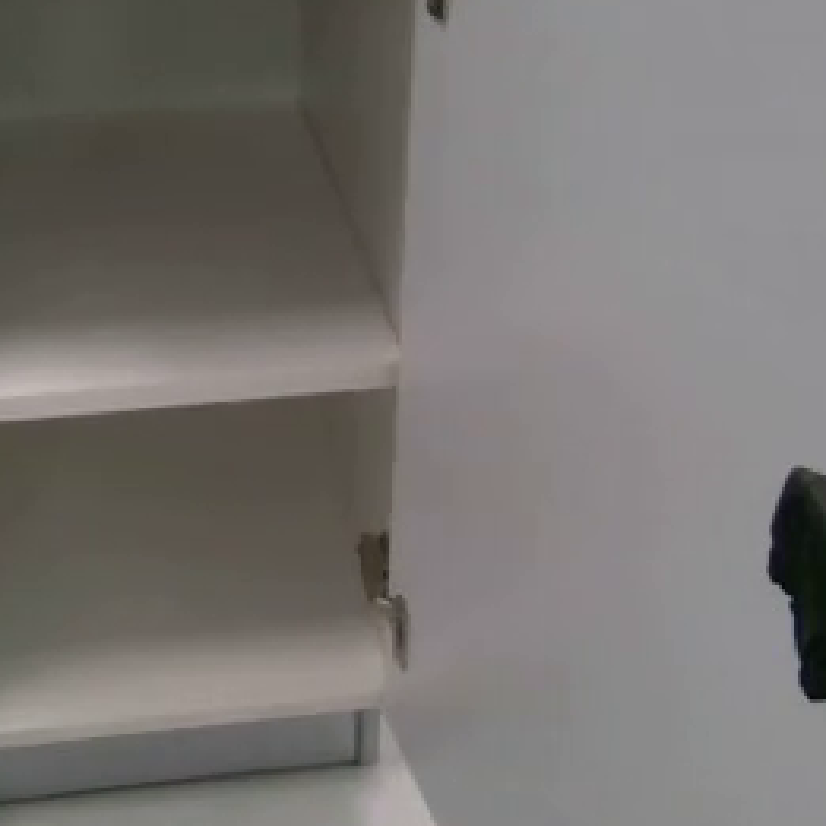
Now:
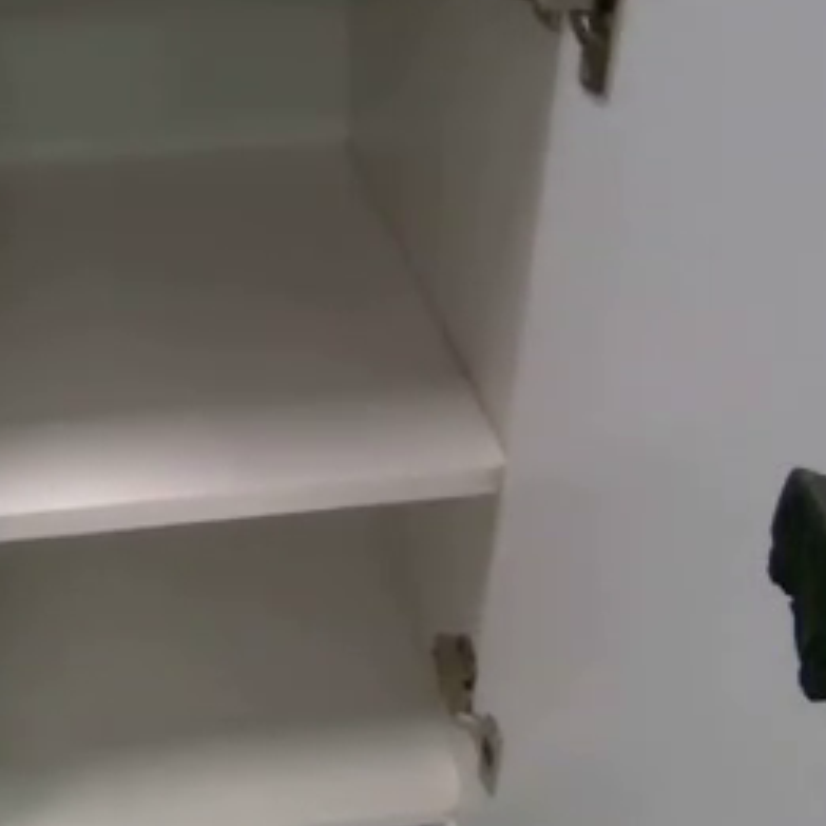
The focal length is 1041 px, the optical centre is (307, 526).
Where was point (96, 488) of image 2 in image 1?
[45, 379]
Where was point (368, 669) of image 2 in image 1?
[309, 576]
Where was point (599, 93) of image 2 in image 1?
[441, 16]
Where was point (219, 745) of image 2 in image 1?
[172, 640]
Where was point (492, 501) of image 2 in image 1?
[391, 394]
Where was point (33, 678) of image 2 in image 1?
[5, 585]
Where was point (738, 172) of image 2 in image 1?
[528, 64]
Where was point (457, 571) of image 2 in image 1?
[377, 471]
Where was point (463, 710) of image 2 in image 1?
[380, 596]
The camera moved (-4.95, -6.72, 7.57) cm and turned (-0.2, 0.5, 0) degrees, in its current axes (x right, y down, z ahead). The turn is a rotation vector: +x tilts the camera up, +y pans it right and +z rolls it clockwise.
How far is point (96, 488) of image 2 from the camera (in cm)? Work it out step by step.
Match in image 1: (45, 379)
Lens distortion: small
Without the rotation = (45, 379) rotated by (0.2, -0.5, 0) degrees = (35, 375)
Disparity in y = 375 - 488 = -113 px
Pixels from centre = 375 - 526 = -151 px
Depth = (focal length * move down - pixels from centre * move ahead) / disparity = (1041 * (-6.72) - (-151) * 7.57) / (-113) = (-6995.52 - (-1143.07)) / (-113) = -5852.45 / (-113) = 51.8 cm
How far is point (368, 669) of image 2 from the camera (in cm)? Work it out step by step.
Match in image 1: (309, 576)
Lens distortion: small
Without the rotation = (309, 576) rotated by (0.2, -0.5, 0) degrees = (300, 572)
Disparity in y = 572 - 669 = -97 px
Pixels from centre = 572 - 526 = 46 px
Depth = (focal length * move down - pixels from centre * move ahead) / disparity = (1041 * (-6.72) - 46 * 7.57) / (-97) = (-6995.52 - 348.22) / (-97) = -7343.74 / (-97) = 75.7 cm
